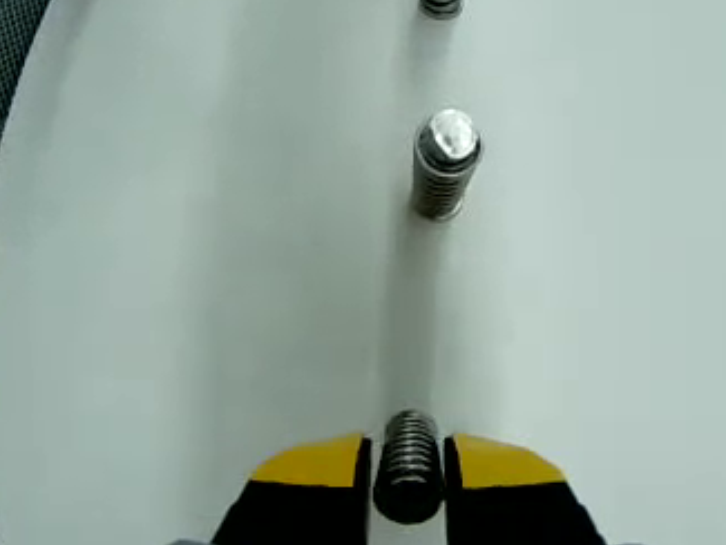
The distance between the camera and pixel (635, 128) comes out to 5.9 inches.
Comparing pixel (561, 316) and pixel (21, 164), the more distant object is pixel (21, 164).
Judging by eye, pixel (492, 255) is 6.0 inches from the camera.
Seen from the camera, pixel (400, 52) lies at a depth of 6.4 inches.
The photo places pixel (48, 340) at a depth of 6.6 inches.
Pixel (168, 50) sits 6.8 inches from the camera.
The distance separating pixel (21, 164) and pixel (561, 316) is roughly 9.5 inches.
